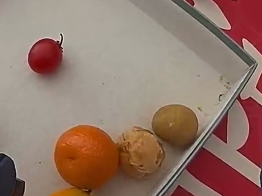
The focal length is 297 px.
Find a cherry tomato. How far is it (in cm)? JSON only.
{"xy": [46, 55], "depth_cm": 17.5}
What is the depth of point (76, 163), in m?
0.14
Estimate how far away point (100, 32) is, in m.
0.21
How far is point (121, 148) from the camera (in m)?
0.16
